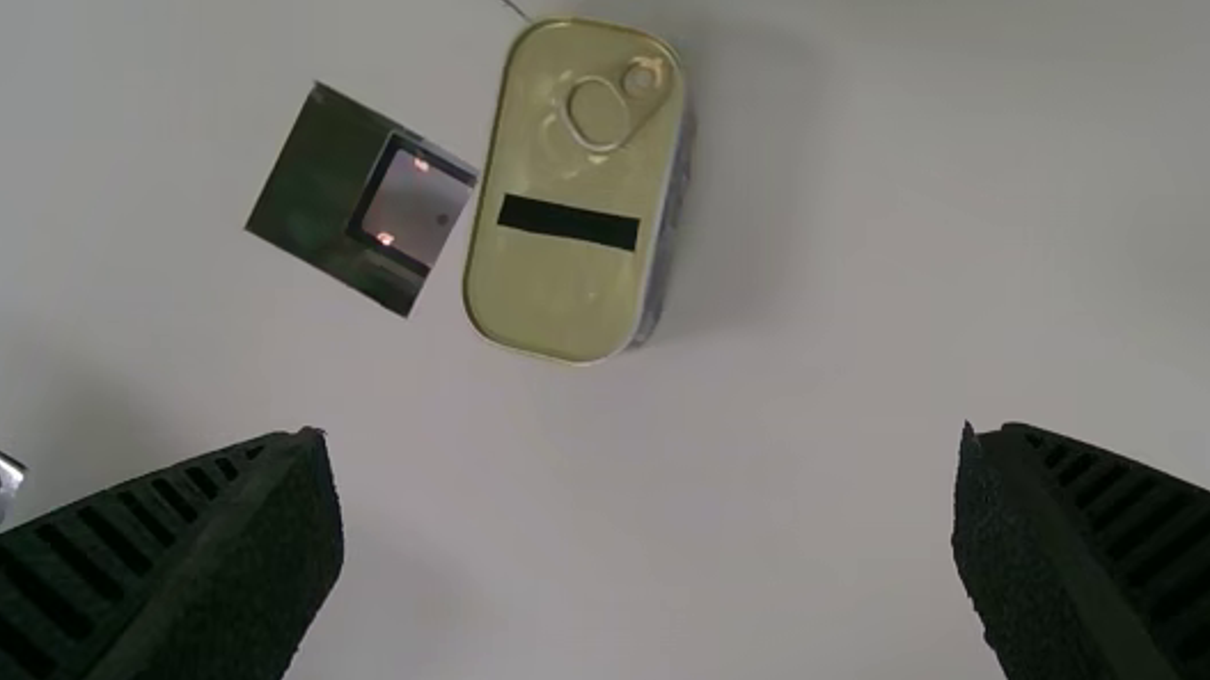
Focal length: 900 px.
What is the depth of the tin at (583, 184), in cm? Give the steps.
True size ~ 10.2 cm
Endpoints: (549, 357), (616, 24)
Apparent size = sqrt((616 - 549)**2 + (357 - 24)**2) = 340 px
Depth = focal length * true size / apparent size = 900 * 10.2 / 340 = 27.0 cm
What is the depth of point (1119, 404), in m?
0.303
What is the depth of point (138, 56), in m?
0.334
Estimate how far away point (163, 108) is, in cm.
33.4
